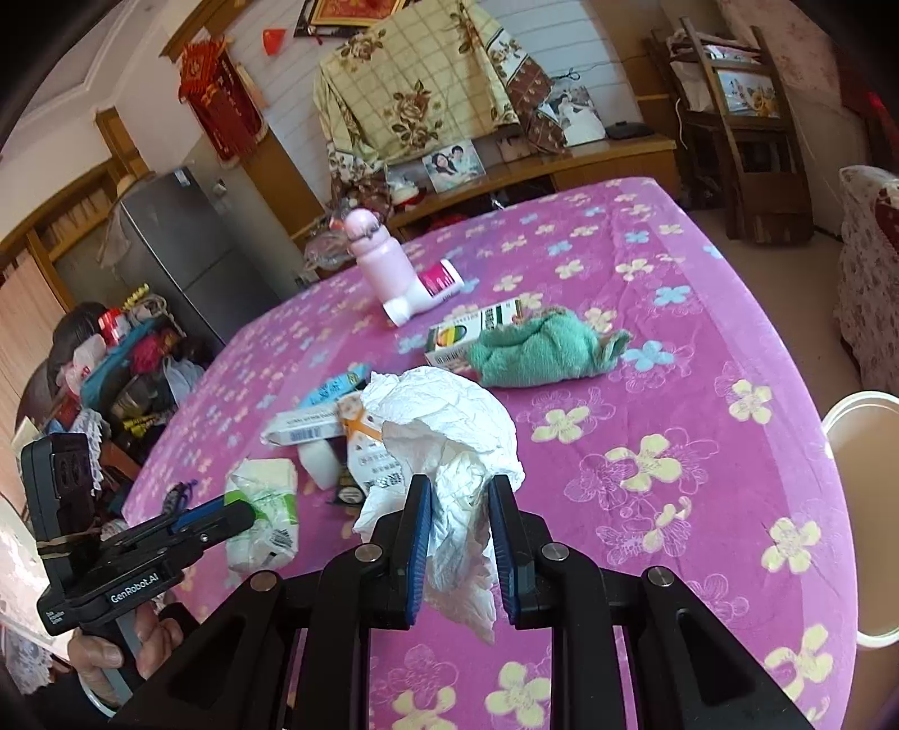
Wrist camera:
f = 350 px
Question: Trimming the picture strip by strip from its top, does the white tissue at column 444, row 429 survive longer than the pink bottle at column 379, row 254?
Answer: Yes

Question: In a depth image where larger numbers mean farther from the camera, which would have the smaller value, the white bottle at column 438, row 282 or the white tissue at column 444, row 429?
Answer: The white tissue

